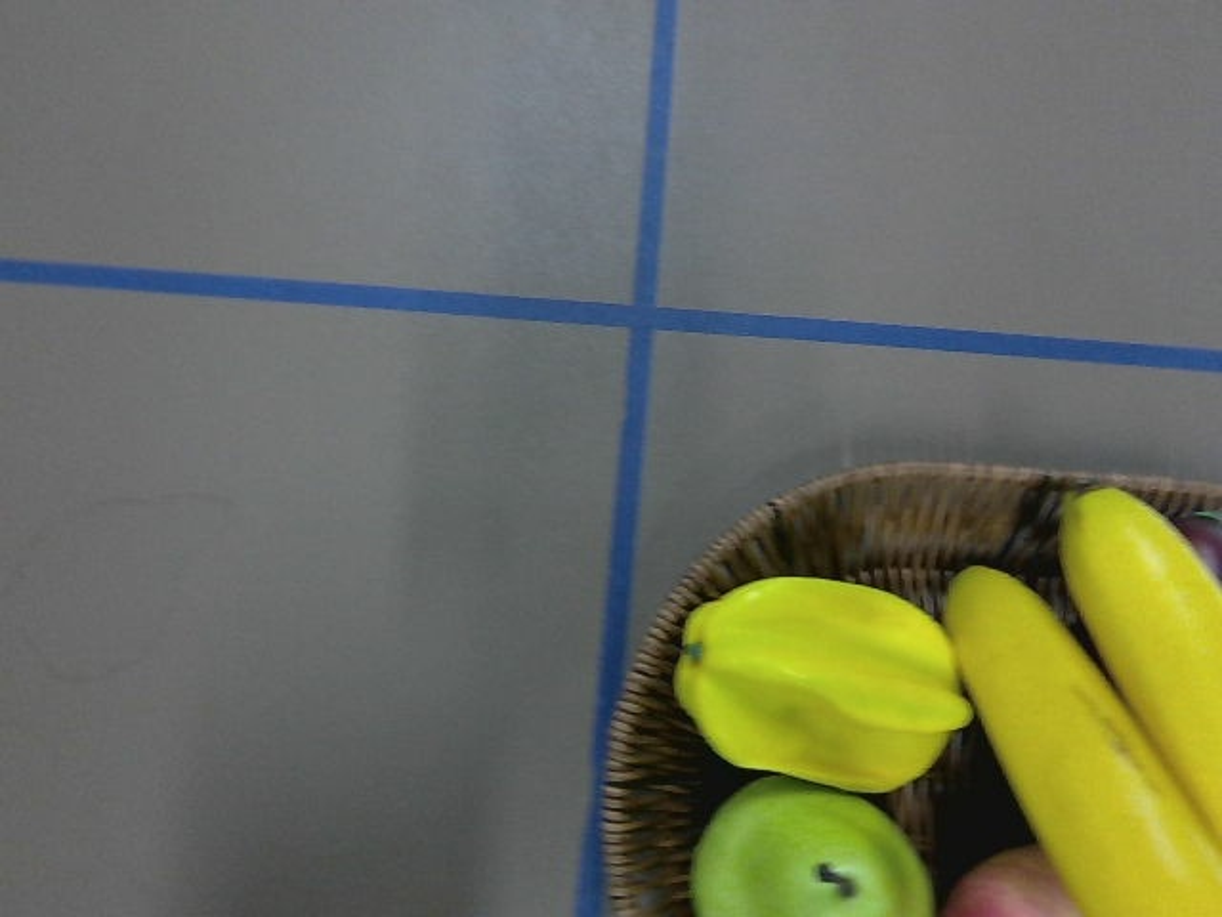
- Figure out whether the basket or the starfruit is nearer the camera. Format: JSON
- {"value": "starfruit"}
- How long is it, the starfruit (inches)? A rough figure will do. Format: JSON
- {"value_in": 4}
